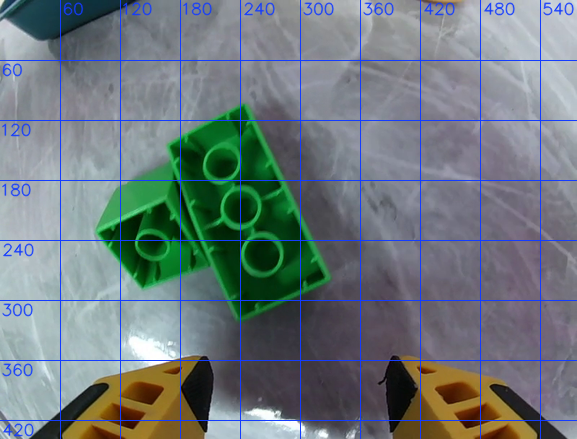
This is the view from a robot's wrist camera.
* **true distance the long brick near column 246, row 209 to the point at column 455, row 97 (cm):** 10
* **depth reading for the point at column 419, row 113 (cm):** 12
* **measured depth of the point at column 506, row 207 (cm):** 11
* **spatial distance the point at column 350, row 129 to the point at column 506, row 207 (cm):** 8
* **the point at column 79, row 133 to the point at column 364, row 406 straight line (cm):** 19
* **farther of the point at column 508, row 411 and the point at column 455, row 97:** point at column 455, row 97
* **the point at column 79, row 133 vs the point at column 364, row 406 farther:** point at column 79, row 133
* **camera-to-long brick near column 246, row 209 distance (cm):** 10
